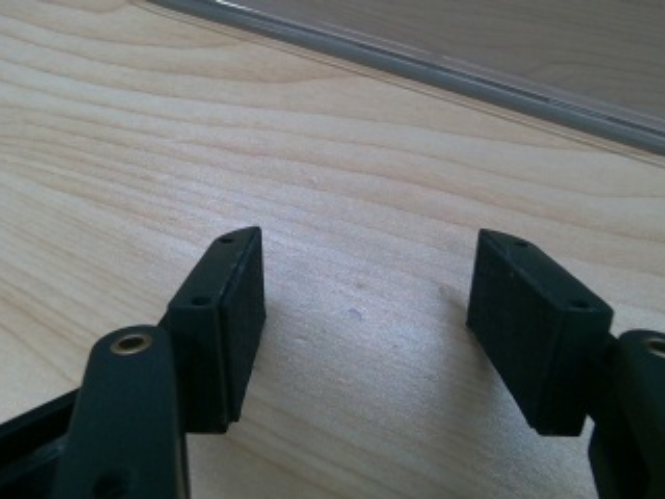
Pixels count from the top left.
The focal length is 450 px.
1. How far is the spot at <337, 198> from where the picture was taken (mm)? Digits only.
129
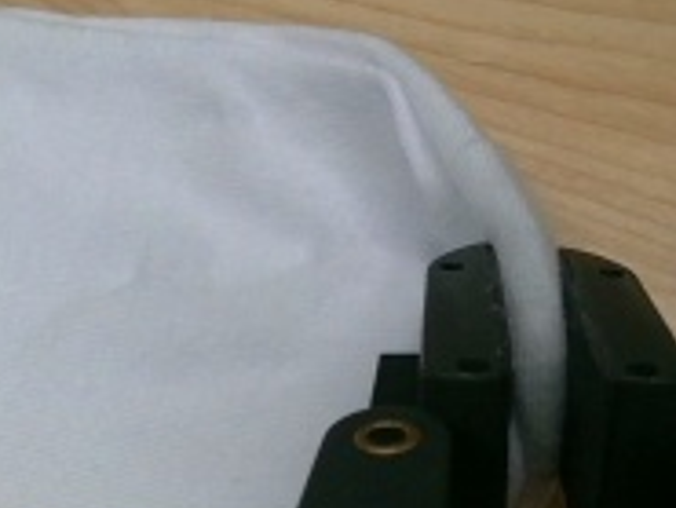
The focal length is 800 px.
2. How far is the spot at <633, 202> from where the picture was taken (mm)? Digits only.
127
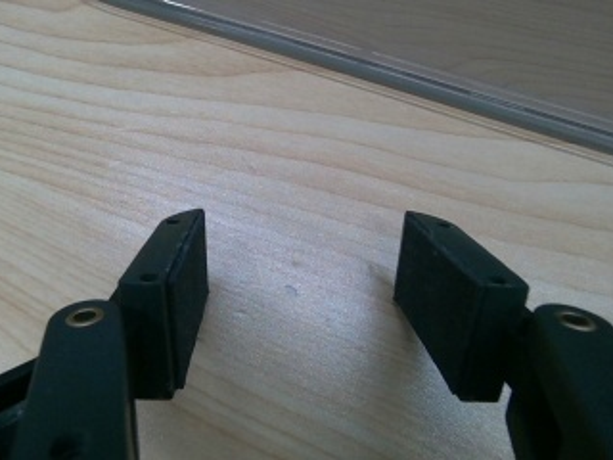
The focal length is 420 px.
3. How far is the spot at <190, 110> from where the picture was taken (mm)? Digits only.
140
